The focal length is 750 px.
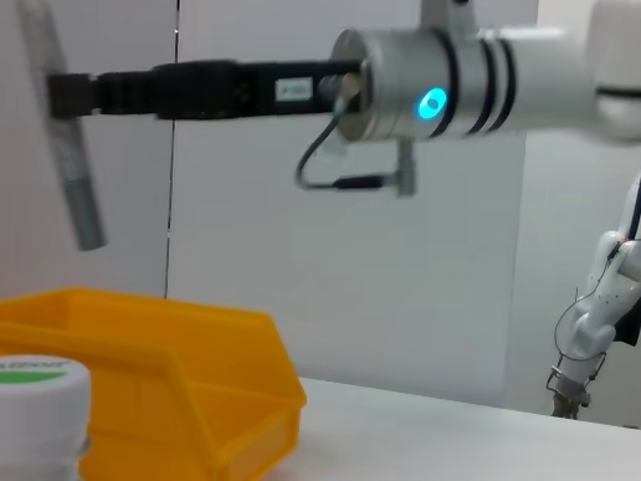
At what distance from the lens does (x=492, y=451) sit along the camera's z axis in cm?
65.0

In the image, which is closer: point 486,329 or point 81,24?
point 81,24

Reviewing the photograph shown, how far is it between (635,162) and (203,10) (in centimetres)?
193.5

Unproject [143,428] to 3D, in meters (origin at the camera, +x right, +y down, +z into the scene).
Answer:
(-0.105, 0.112, 0.450)

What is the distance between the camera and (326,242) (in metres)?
0.851

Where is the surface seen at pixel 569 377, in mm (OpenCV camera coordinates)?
(648, 357, 1994)

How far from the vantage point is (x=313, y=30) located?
2.756ft

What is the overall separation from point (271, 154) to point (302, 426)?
322 mm

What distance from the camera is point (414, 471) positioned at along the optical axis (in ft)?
1.963

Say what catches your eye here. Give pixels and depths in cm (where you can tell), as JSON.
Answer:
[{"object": "long grey art knife", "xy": [68, 180]}, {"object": "trash can", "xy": [168, 404], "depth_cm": 43.9}]

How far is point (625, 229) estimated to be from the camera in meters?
2.049

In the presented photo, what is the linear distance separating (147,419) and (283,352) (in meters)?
0.132

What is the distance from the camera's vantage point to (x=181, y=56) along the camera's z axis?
34.55 inches

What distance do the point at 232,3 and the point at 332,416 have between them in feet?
1.546

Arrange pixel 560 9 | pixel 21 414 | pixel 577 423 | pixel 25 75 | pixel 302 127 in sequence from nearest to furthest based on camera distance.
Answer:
pixel 21 414 → pixel 25 75 → pixel 577 423 → pixel 302 127 → pixel 560 9

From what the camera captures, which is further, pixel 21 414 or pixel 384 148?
pixel 384 148

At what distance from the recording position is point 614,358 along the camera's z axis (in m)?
2.554

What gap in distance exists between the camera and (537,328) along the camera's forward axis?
100.34 inches
